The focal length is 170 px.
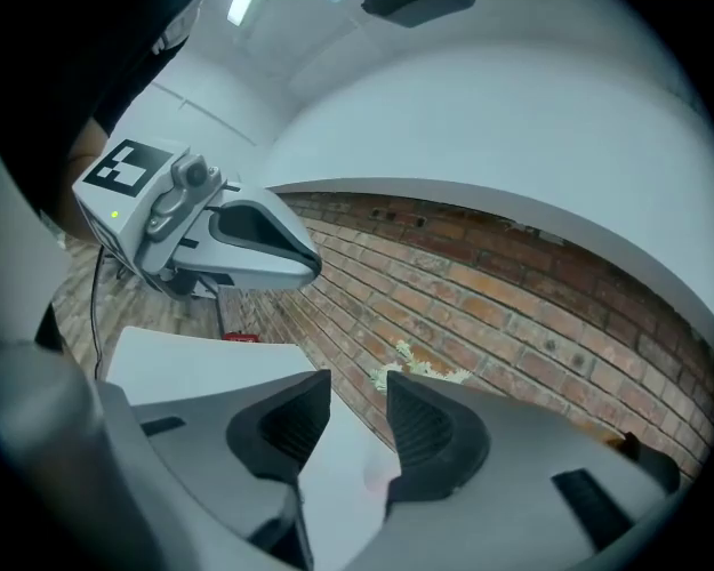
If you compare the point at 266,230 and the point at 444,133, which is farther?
the point at 444,133

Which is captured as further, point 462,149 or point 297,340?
point 297,340

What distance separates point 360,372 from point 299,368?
21.7 cm

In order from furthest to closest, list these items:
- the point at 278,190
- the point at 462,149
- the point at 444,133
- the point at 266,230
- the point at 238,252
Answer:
the point at 278,190 → the point at 444,133 → the point at 462,149 → the point at 266,230 → the point at 238,252

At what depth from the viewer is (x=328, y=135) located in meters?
0.808

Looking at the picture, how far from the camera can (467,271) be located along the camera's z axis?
0.391 meters

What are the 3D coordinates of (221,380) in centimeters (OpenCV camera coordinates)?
(-33.6, 23.7, 32.9)

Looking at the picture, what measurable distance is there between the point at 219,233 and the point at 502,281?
498 mm

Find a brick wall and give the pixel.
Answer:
(526,290)

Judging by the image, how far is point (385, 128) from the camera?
1.706 ft

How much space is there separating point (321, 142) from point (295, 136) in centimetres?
83.0

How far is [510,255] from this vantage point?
0.334 metres

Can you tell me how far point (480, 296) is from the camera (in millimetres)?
360

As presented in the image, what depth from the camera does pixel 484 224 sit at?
0.384 metres

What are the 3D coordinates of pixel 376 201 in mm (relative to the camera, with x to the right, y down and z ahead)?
(77, -330, 635)

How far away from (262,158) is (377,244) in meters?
2.553

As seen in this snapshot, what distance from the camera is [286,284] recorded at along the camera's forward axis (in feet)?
0.393

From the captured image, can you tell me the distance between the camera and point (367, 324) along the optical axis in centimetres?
52.4
